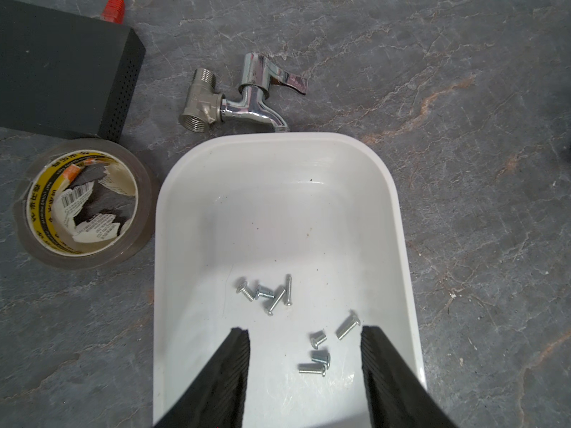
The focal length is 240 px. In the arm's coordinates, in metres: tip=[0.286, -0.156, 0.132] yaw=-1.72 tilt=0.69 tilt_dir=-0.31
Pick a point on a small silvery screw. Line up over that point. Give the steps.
Small silvery screw: pixel (282, 290)
Where the gripper would land: (284, 299)
Offset right in the image: about -0.002 m
Offset up in the image: about 0.007 m
Image right, in the arm's axes = (cos(yaw), sin(yaw)) = (cos(-1.72), sin(-1.72)) = (-0.149, -0.989)
Image up, in the arm's axes = (-sin(yaw), cos(yaw)) = (0.989, -0.149)
Move = offset right * image right + offset up * image up = -0.002 * (-0.149, -0.989) + 0.007 * (0.989, -0.149) = (0.007, 0.001) m
New position = tip + move = (0.286, -0.156) + (0.007, 0.001) = (0.293, -0.155) m
Distance to move = sqrt(0.007^2 + 0.001^2) = 0.007 m
Lined up already (within 0.02 m)? 0.007 < 0.02, so yes
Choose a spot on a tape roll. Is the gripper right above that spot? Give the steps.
Tape roll: pixel (47, 241)
Where the gripper would land: (284, 299)
Offset right in the image: about -0.184 m
Offset up in the image: about 0.046 m
Image right, in the arm's axes = (cos(yaw), sin(yaw)) = (cos(-1.72), sin(-1.72)) = (-0.149, -0.989)
Image up, in the arm's axes = (-sin(yaw), cos(yaw)) = (0.989, -0.149)
Move = offset right * image right + offset up * image up = -0.184 * (-0.149, -0.989) + 0.046 * (0.989, -0.149) = (0.073, 0.175) m
New position = tip + move = (0.286, -0.156) + (0.073, 0.175) = (0.359, 0.019) m
Distance to move = sqrt(0.073^2 + 0.175^2) = 0.190 m
Lined up (within 0.02 m)? 0.190 >= 0.02, so no
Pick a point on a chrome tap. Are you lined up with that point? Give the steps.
Chrome tap: pixel (209, 107)
Where the gripper would land: (284, 299)
Offset right in the image: about -0.069 m
Offset up in the image: about 0.155 m
Image right, in the arm's axes = (cos(yaw), sin(yaw)) = (cos(-1.72), sin(-1.72)) = (-0.149, -0.989)
Image up, in the arm's axes = (-sin(yaw), cos(yaw)) = (0.989, -0.149)
Move = offset right * image right + offset up * image up = -0.069 * (-0.149, -0.989) + 0.155 * (0.989, -0.149) = (0.164, 0.045) m
New position = tip + move = (0.286, -0.156) + (0.164, 0.045) = (0.450, -0.111) m
Distance to move = sqrt(0.164^2 + 0.045^2) = 0.170 m
Lined up (within 0.02 m)? 0.170 >= 0.02, so no
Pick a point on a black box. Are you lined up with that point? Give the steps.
Black box: pixel (47, 66)
Where the gripper would land: (284, 299)
Offset right in the image: about -0.200 m
Offset up in the image: about 0.180 m
Image right, in the arm's axes = (cos(yaw), sin(yaw)) = (cos(-1.72), sin(-1.72)) = (-0.149, -0.989)
Image up, in the arm's axes = (-sin(yaw), cos(yaw)) = (0.989, -0.149)
Move = offset right * image right + offset up * image up = -0.200 * (-0.149, -0.989) + 0.180 * (0.989, -0.149) = (0.208, 0.171) m
New position = tip + move = (0.286, -0.156) + (0.208, 0.171) = (0.494, 0.015) m
Distance to move = sqrt(0.208^2 + 0.171^2) = 0.269 m
Lined up (within 0.02 m)? 0.269 >= 0.02, so no
